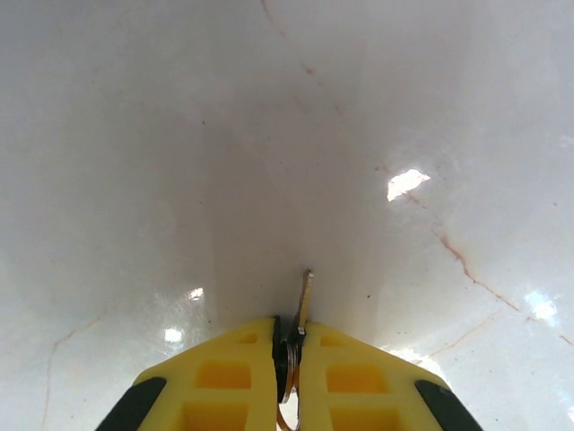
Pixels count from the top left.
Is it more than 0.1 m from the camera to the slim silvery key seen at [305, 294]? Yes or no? No
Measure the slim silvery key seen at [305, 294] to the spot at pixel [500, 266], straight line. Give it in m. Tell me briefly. Straight line: 0.048 m.
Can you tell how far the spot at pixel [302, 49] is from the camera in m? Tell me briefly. About 0.065 m.
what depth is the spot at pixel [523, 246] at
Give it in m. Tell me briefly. Maybe 0.082 m.
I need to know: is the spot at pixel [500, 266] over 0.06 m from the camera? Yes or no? Yes
